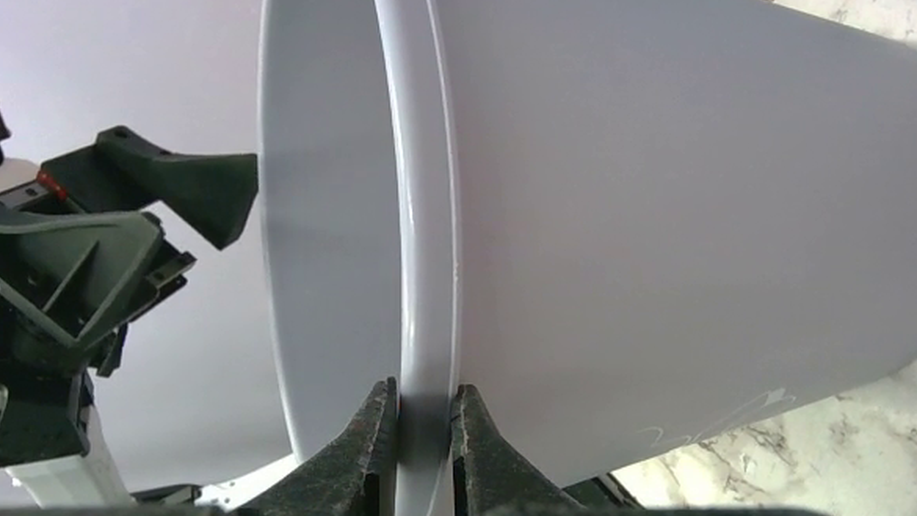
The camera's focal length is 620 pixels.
Right now, the bucket located at x=627, y=198 is 7 centimetres from the gripper tips.
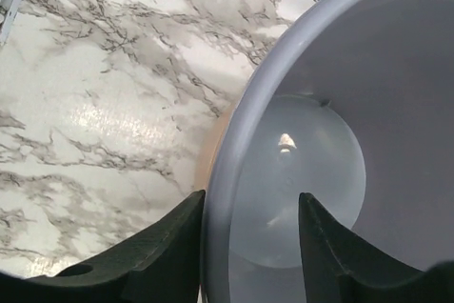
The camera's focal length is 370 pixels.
Right now, the grey bucket located at x=439, y=52 is 14 centimetres from the gripper tips.
